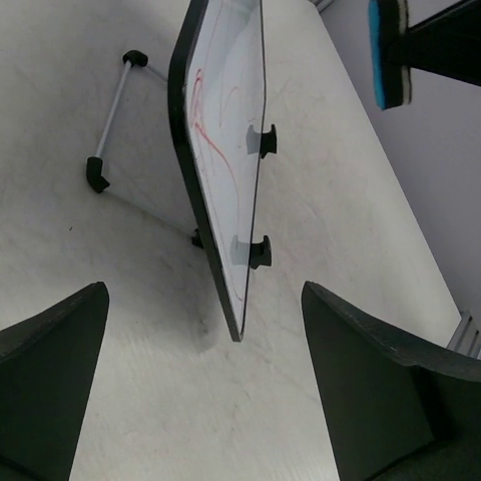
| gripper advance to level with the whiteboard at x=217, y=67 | 8.9cm. |
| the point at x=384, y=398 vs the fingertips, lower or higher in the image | Lower. |
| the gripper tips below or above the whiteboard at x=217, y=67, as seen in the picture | Below. |
